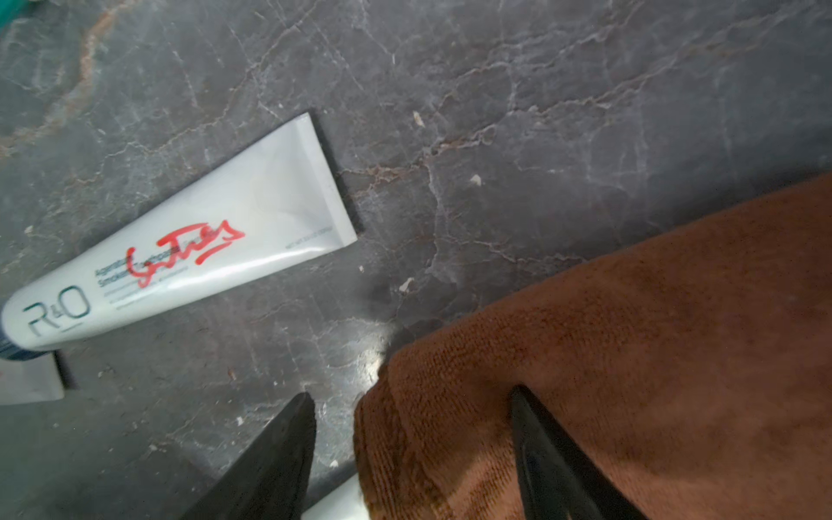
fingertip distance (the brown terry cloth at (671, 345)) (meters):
0.082
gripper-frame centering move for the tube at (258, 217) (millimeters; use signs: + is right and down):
[-61, -48]
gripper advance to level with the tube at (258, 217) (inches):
1.8
